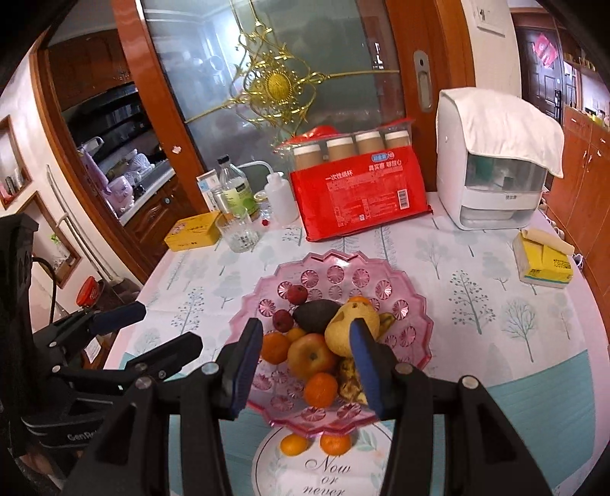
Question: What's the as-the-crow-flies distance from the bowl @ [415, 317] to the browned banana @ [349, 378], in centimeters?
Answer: About 11.7 cm, straight-line.

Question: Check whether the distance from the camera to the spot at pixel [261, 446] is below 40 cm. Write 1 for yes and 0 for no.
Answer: 1

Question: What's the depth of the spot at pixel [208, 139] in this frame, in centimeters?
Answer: Roughly 58.1 cm from the viewpoint.

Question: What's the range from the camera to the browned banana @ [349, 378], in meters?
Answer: Its depth is about 0.255 m.

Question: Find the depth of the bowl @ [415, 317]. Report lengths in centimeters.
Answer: Somewhere near 27.8 cm.

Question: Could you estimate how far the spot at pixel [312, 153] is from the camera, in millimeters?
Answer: The depth is 422 mm.

